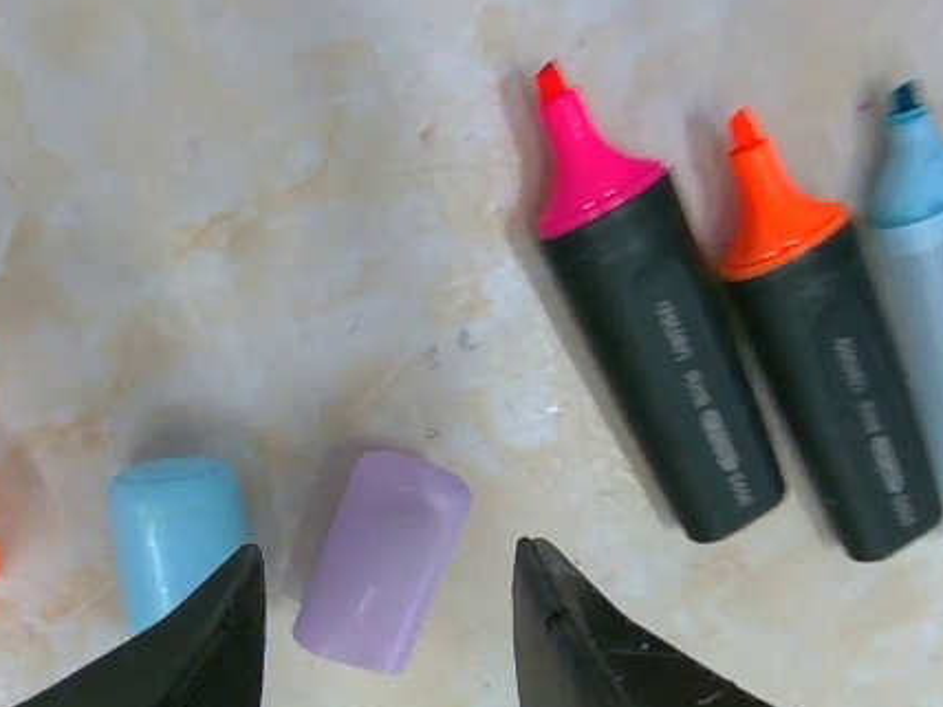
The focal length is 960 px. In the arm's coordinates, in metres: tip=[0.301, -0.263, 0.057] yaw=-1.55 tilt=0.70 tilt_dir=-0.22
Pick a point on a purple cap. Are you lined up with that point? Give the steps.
Purple cap: at (404, 507)
Where the gripper would land if lowered straight down: (371, 521)
Error right in the image ~ 0.006 m
Error up in the image ~ 0.002 m
Image right, in the arm's axes = (cos(yaw), sin(yaw)) = (cos(-1.55), sin(-1.55)) = (0.021, -1.000)
Image up, in the arm's axes = (-sin(yaw), cos(yaw)) = (1.000, 0.021)
Move = error right * image right + error up * image up = 0.006 * (0.021, -1.000) + 0.002 * (1.000, 0.021) = (0.002, -0.006) m
Goal = tip + move = (0.301, -0.263) + (0.002, -0.006) = (0.303, -0.269) m
Length of the move = sqrt(0.002**2 + (-0.006)**2) = 0.006 m
Lined up (within 0.02 m)? 0.006 < 0.02, so yes
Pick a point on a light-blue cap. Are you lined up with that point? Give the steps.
Light-blue cap: at (177, 496)
Where the gripper would land if lowered straight down: (371, 521)
Error right in the image ~ -0.034 m
Error up in the image ~ 0.006 m
Image right, in the arm's axes = (cos(yaw), sin(yaw)) = (cos(-1.55), sin(-1.55)) = (0.021, -1.000)
Image up, in the arm's axes = (-sin(yaw), cos(yaw)) = (1.000, 0.021)
Move = error right * image right + error up * image up = -0.034 * (0.021, -1.000) + 0.006 * (1.000, 0.021) = (0.005, 0.034) m
Goal = tip + move = (0.301, -0.263) + (0.005, 0.034) = (0.306, -0.229) m
Length of the move = sqrt(0.005**2 + 0.034**2) = 0.034 m
Lined up (within 0.02 m)? 0.034 >= 0.02, so no
